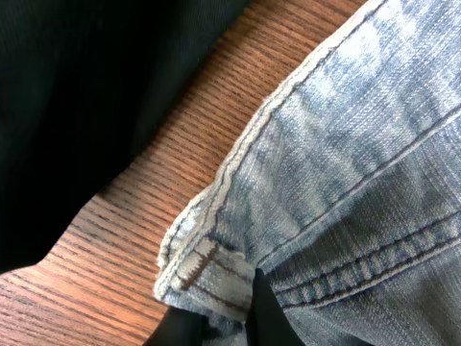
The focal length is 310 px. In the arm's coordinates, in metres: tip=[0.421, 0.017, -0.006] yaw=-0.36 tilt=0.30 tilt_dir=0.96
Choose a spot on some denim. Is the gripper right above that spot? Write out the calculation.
Denim: at (367, 200)
Spot straight below the gripper: (225, 284)
Error right in the picture ≈ 0.045 m
Error up in the picture ≈ 0.025 m
Picture right, in the arm's axes = (cos(yaw), sin(yaw)) = (cos(-0.36), sin(-0.36)) = (0.936, -0.352)
Picture up, in the arm's axes = (-sin(yaw), cos(yaw)) = (0.352, 0.936)
Move = error right × picture right + error up × picture up = 0.045 × (0.936, -0.352) + 0.025 × (0.352, 0.936) = (0.051, 0.008) m
Goal = tip + move = (0.421, 0.017) + (0.051, 0.008) = (0.472, 0.025) m
Distance to move = √(0.051² + 0.008²) = 0.052 m
Lined up (within 0.02 m)? 0.052 ≥ 0.02, so no
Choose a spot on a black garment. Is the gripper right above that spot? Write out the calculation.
Black garment: at (53, 76)
Spot straight below the gripper: (225, 284)
Error right in the picture ≈ -0.032 m
Error up in the picture ≈ 0.056 m
Picture right, in the arm's axes = (cos(yaw), sin(yaw)) = (cos(-0.36), sin(-0.36)) = (0.936, -0.352)
Picture up, in the arm's axes = (-sin(yaw), cos(yaw)) = (0.352, 0.936)
Move = error right × picture right + error up × picture up = -0.032 × (0.936, -0.352) + 0.056 × (0.352, 0.936) = (-0.010, 0.064) m
Goal = tip + move = (0.421, 0.017) + (-0.010, 0.064) = (0.411, 0.081) m
Distance to move = √((-0.010)² + 0.064²) = 0.065 m
Lined up (within 0.02 m)? 0.065 ≥ 0.02, so no
